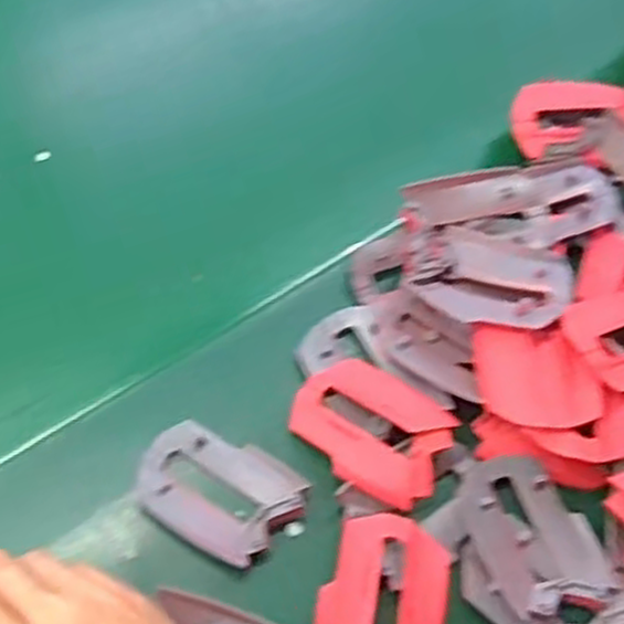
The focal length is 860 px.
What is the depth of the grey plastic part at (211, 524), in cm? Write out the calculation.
Endpoints: (155, 438), (291, 523)
Actual size ≈ 8.3 cm
Apparent size = sqrt((291 - 155)^2 + (523 - 438)^2) = 160 px
Distance = focal length * actual size / apparent size = 860 * 8.3 / 160 = 44.6 cm
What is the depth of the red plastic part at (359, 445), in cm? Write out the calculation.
Endpoints: (296, 393), (436, 477)
Actual size ≈ 8.5 cm
Apparent size = sqrt((436 - 296)^2 + (477 - 393)^2) = 163 px
Distance = focal length * actual size / apparent size = 860 * 8.5 / 163 = 44.8 cm
